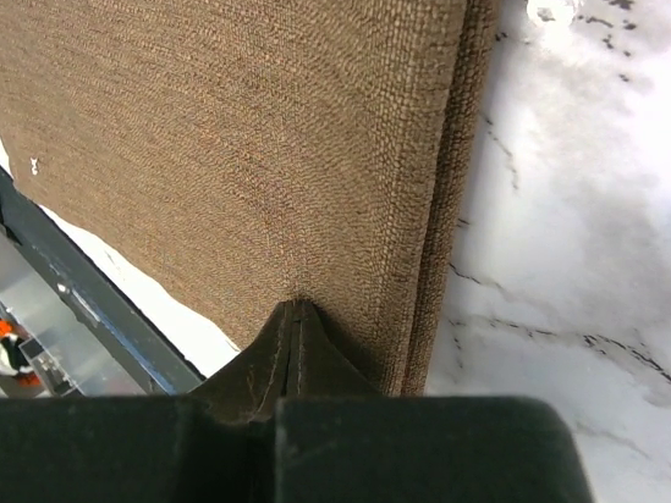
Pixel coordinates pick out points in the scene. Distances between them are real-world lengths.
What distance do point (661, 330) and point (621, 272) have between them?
0.012m

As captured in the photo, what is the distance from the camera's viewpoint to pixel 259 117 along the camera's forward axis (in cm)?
11.3

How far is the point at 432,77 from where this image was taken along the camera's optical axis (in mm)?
78

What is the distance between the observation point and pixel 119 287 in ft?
0.942

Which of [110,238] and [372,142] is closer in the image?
[372,142]

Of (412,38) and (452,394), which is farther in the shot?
(452,394)

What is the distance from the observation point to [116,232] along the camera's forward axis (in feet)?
0.697

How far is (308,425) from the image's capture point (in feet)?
0.107

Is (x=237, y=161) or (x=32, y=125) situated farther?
(x=32, y=125)

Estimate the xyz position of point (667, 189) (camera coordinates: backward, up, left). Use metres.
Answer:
(-0.070, 0.009, -0.048)

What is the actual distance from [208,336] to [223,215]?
0.099m

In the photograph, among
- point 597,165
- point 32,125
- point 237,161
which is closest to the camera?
point 597,165

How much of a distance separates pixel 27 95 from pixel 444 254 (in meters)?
0.195

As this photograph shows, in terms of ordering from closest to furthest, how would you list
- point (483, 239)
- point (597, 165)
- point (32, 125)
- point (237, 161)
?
point (597, 165)
point (483, 239)
point (237, 161)
point (32, 125)

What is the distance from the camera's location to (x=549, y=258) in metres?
0.088

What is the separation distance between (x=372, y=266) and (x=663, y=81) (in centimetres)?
6.3

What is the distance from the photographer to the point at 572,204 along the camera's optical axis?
0.263 ft

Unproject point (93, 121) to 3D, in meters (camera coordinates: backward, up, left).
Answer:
(-0.173, 0.048, 0.090)

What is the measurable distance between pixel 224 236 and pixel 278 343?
58 millimetres

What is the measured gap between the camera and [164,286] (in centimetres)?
20.6

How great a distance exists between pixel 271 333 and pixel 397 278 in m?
0.033

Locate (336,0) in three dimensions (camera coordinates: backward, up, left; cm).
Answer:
(-8.1, 4.3, 0.0)

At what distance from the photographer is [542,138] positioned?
7.8 centimetres
